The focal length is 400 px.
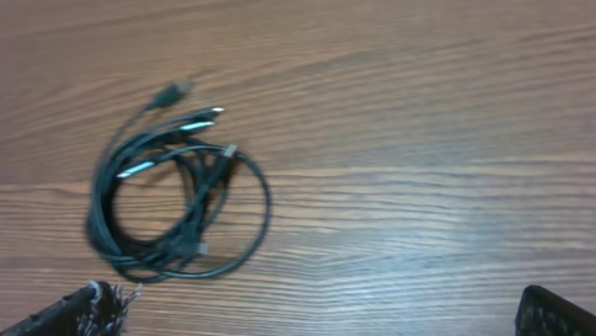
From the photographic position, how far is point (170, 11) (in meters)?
0.472

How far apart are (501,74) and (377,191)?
0.149 m

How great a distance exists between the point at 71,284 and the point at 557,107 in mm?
439

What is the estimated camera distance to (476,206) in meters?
0.296

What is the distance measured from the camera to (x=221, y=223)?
0.348m

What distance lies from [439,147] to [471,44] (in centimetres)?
10.7

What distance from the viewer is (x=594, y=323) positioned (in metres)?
0.071

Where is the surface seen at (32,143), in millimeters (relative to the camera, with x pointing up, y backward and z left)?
(27, -445, 284)

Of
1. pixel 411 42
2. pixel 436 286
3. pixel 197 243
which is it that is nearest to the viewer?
pixel 436 286

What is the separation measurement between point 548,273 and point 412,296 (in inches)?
3.74

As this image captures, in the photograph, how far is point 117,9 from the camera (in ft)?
1.637

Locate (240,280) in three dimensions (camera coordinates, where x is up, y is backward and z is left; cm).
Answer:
(-8.9, -32.5, 4.5)

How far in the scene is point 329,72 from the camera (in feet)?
1.243

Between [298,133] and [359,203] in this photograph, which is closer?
[359,203]

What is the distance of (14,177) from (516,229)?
48.0 centimetres

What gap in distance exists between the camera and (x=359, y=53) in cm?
37.8

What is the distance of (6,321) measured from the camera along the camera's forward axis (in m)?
0.368

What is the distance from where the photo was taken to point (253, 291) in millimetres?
318

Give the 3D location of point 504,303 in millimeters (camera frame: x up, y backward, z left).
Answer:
(-93, -267, -143)

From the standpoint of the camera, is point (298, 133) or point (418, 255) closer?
point (418, 255)

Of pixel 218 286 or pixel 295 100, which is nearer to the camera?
pixel 218 286

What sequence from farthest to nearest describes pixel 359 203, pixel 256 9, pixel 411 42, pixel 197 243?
pixel 256 9 > pixel 411 42 > pixel 197 243 > pixel 359 203

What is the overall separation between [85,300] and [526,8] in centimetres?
40.6
